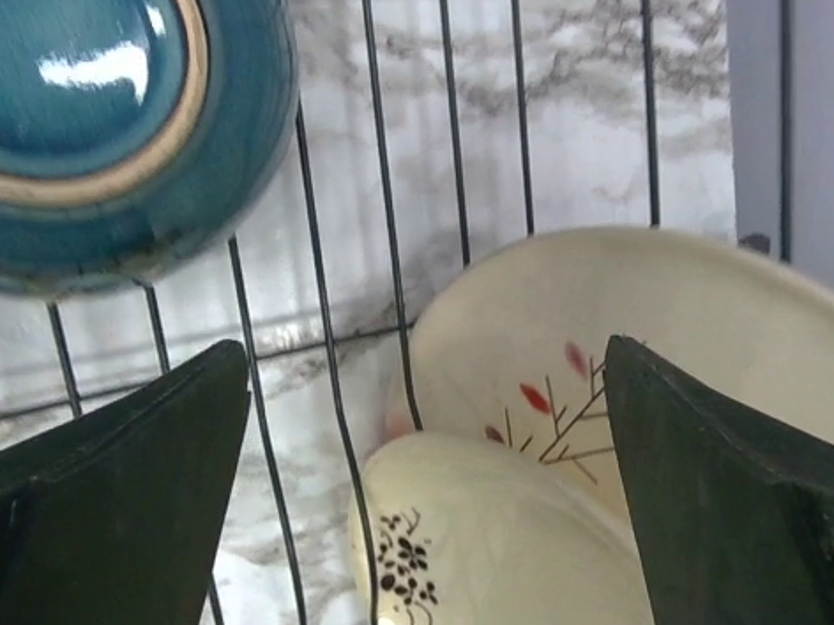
The Euclidean distance from the gripper fingertips to the bowl @ (89, 48) is 90 mm.
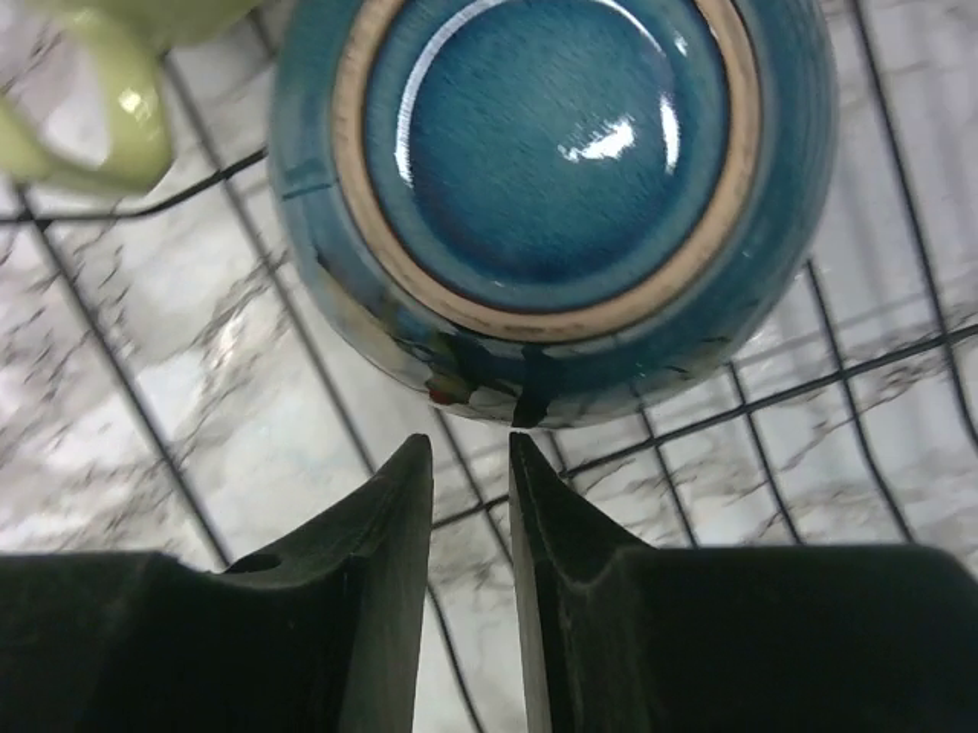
The Euclidean distance from the gripper fingertips to the teal-blue bowl @ (552, 202) is 70 mm.
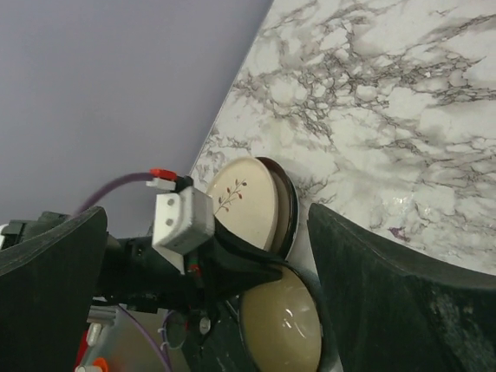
The Euclidean distance from the gripper fingertips to the cream floral plate @ (242, 190) is 393 mm.
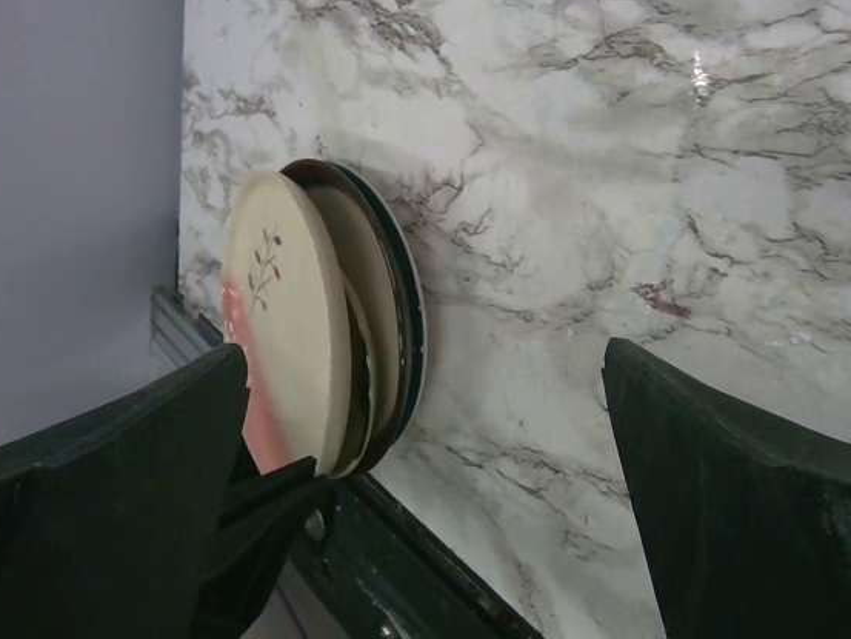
The Euclidean distance from the gripper fingertips to the plate @ (285, 311) is 244 mm.
